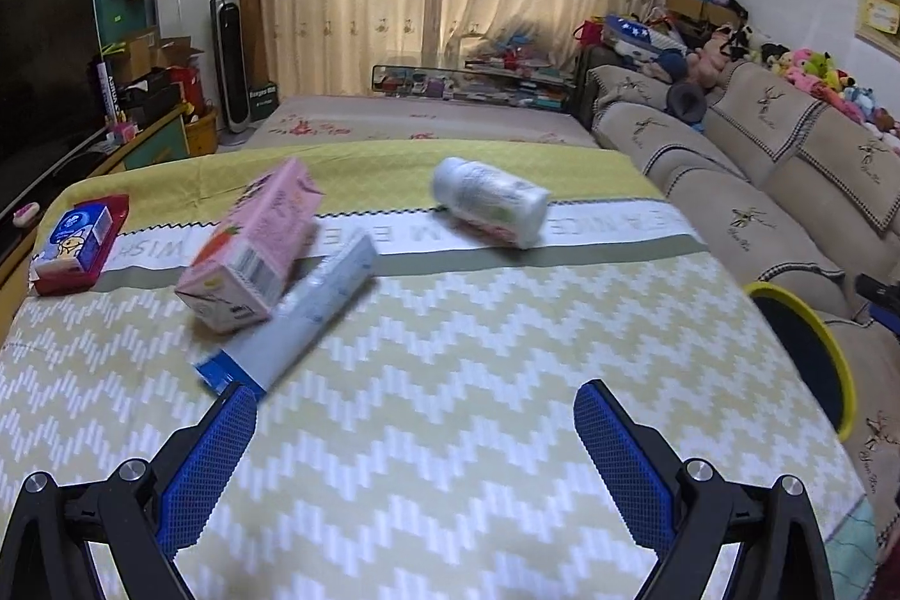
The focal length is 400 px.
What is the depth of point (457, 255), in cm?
27.0
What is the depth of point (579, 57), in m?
2.096
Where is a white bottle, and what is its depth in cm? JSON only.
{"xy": [486, 197], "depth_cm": 26.9}
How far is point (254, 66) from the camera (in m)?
2.174
